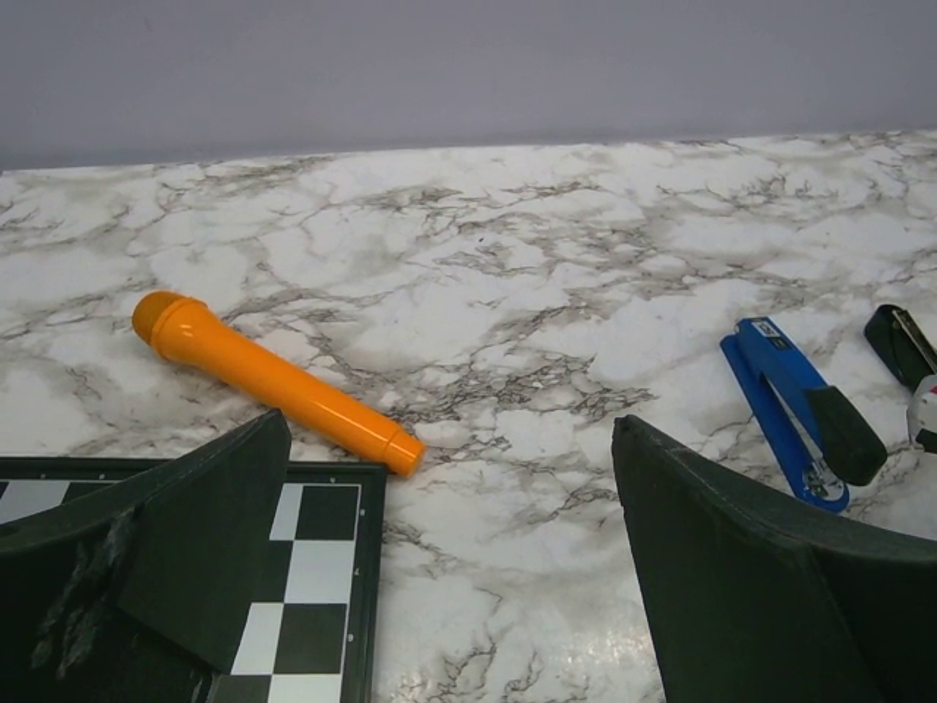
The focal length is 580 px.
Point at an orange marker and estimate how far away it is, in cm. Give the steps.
Location: (173, 322)
Edges: (136, 307), (423, 450)
Apparent size = sqrt((423 - 136)**2 + (450 - 307)**2) = 321 px
Physical size ~ 23.0 cm
Distance = focal length * physical size / apparent size = 580 * 23.0 / 321 = 41.6 cm
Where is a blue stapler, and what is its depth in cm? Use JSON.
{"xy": [824, 445], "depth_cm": 36.9}
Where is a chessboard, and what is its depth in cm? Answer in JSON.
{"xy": [308, 640], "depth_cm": 30.6}
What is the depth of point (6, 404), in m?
0.401
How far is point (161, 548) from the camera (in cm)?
9.0
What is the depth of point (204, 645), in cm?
10.4
